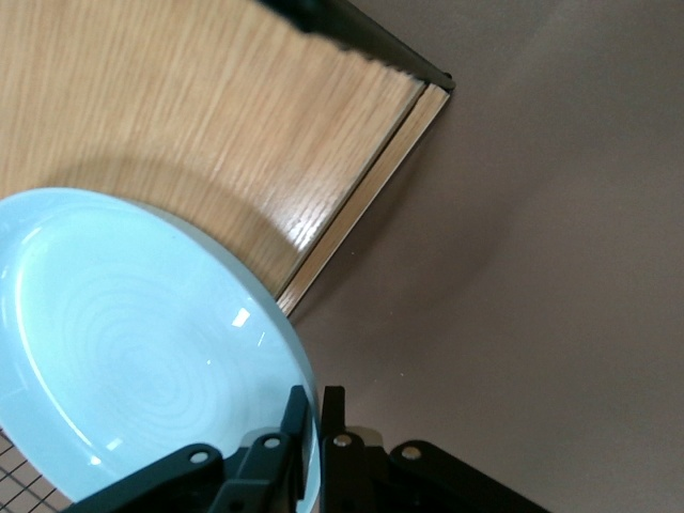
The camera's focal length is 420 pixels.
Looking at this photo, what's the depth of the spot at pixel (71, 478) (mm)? 207mm
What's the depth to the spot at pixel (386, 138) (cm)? 12.7cm
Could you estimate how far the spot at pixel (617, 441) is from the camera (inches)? 12.0in
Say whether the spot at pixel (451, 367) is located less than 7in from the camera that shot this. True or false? false
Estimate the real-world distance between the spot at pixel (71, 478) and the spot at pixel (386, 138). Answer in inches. 8.9in
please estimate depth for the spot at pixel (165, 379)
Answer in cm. 18.4cm
